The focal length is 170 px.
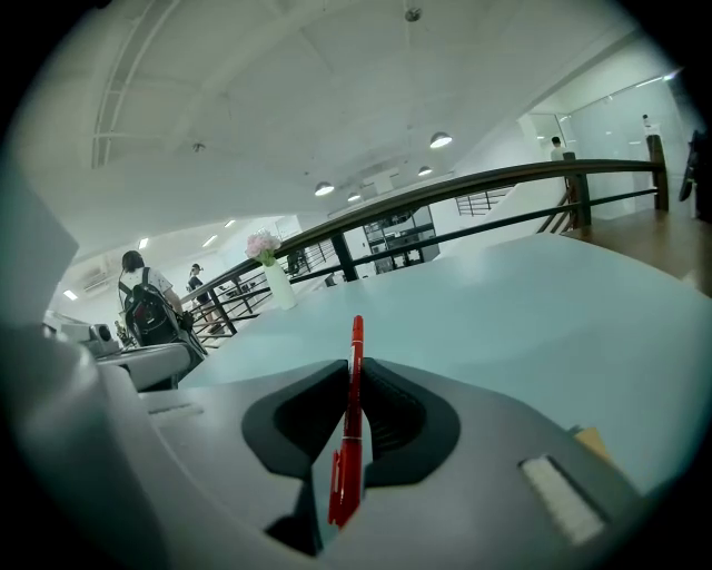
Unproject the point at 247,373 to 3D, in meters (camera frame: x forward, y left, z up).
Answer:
(0.344, 0.270, -0.233)

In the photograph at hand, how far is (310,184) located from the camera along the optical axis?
16.137 ft

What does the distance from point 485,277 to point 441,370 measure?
1.044 feet

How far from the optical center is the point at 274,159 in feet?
10.37

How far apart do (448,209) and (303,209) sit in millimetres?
6475

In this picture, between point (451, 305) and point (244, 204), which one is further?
point (244, 204)

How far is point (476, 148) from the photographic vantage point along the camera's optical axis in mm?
3527

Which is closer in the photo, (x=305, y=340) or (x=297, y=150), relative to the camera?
(x=305, y=340)

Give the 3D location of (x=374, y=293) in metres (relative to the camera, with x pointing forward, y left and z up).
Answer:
(0.572, -0.061, -0.048)

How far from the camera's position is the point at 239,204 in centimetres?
343.6

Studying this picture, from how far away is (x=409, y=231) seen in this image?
26.959 feet

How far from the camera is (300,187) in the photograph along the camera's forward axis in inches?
187.88

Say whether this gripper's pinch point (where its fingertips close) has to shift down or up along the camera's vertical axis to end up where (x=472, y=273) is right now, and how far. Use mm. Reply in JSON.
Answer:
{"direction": "up", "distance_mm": 71}

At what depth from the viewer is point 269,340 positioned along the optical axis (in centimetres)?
47.9

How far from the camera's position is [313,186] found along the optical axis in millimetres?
5131

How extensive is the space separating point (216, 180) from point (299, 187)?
2.61 metres

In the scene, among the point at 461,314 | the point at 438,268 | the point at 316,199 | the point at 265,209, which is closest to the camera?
the point at 461,314

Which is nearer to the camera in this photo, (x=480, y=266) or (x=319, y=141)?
(x=480, y=266)

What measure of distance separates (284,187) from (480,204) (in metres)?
6.47

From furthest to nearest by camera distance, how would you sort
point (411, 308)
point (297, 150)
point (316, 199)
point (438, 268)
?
point (316, 199), point (297, 150), point (438, 268), point (411, 308)

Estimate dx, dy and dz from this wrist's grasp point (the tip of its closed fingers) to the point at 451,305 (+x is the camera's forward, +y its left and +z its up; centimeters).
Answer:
(24.0, -21.9, -0.6)

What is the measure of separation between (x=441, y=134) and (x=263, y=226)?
21.913 ft

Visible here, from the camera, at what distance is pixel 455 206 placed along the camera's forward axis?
6.84 meters

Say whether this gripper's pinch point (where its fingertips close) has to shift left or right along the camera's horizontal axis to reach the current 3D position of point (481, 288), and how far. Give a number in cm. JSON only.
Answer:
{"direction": "right", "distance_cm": 30.8}

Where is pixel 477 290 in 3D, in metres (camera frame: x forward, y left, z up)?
(0.358, -0.294, -0.026)

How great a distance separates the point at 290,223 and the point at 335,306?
6299mm

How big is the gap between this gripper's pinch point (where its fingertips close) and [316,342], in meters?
0.32
